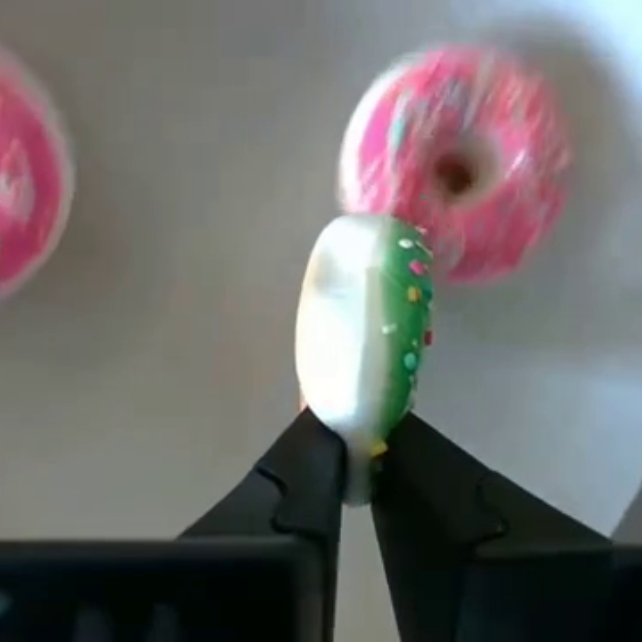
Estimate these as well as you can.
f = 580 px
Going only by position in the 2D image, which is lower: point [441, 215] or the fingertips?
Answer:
The fingertips
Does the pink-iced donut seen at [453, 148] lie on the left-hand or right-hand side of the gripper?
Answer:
Right
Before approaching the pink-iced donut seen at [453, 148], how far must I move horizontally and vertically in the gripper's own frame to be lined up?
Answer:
Right 2.0 centimeters, up 4.9 centimeters
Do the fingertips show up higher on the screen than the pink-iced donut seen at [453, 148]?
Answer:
No
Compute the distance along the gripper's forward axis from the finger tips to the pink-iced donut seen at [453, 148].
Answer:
2.9 centimeters
